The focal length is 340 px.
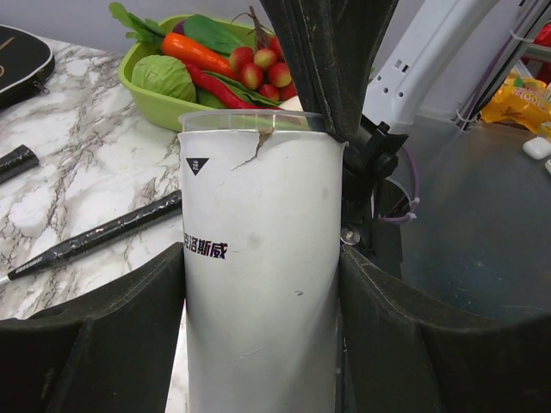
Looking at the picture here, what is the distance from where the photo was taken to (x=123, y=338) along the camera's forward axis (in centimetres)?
8.3

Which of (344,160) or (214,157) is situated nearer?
(214,157)

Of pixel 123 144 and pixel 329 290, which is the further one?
pixel 123 144

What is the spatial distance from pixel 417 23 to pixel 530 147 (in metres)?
0.497

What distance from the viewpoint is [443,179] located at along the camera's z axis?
59.4 centimetres

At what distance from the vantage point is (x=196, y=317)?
0.406ft

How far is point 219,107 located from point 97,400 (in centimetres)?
52.5

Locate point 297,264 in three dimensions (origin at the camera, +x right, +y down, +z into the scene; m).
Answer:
(0.007, 0.018, 0.112)

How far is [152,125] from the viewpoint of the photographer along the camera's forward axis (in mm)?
557

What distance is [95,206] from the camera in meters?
0.443

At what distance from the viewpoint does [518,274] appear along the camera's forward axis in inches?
19.34

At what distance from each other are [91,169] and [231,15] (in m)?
0.403

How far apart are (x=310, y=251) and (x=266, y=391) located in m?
0.051

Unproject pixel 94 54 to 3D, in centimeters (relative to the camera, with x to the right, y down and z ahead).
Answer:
(-35.9, -30.5, 65.2)

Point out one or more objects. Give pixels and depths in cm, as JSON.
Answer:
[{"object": "green vegetable bowl", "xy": [164, 110], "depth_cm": 50.5}, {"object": "white shuttlecock tube", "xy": [263, 258], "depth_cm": 10.9}]

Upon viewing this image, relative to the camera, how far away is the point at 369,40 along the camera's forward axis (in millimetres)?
111

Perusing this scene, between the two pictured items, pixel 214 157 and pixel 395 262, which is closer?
pixel 214 157

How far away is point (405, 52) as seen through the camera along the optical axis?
36.3 centimetres
